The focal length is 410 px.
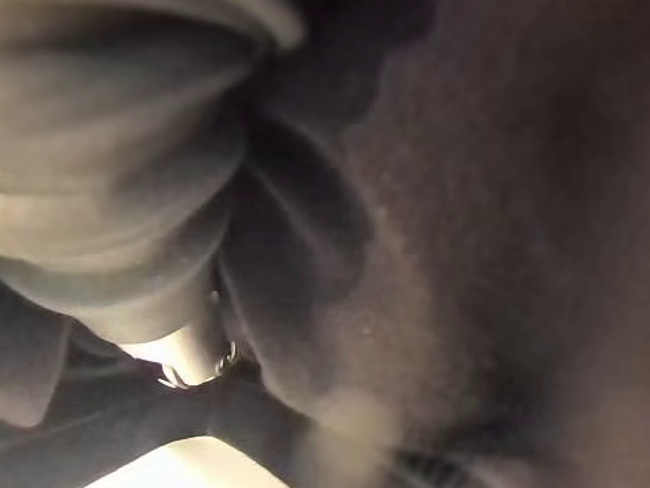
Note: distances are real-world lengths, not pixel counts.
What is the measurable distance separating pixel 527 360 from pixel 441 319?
13 millimetres

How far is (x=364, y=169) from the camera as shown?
0.204ft

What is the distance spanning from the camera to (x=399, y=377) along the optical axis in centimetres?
7.2

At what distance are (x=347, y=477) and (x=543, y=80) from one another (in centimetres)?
7.2

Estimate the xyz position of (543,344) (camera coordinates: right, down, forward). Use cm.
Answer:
(3.2, 1.5, 6.5)

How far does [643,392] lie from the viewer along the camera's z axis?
57 millimetres

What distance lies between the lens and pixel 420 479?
7.4 cm

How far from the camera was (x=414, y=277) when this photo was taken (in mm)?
67

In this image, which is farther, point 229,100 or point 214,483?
point 214,483

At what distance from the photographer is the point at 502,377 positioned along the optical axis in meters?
0.07

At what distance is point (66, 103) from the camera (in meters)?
0.04

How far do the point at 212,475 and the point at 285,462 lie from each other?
0.01 m

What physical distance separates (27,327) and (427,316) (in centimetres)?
6.9

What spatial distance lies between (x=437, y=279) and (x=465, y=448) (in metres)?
0.03

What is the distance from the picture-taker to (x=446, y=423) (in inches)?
2.87

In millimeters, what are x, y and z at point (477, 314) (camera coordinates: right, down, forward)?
(23, 11, 67)

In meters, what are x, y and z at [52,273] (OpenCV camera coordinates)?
(-0.040, 0.004, 0.056)

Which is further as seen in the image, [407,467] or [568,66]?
[407,467]

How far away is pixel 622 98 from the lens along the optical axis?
55 mm

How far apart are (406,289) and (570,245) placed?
2.3cm
